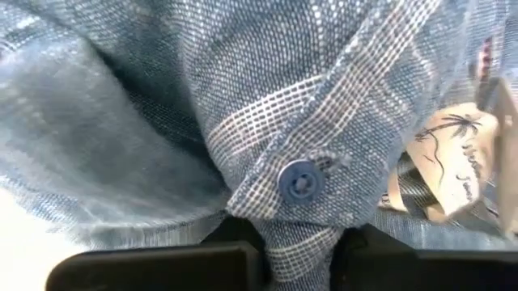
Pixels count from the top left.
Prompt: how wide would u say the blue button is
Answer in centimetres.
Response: 1.2

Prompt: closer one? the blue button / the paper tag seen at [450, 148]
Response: blue button

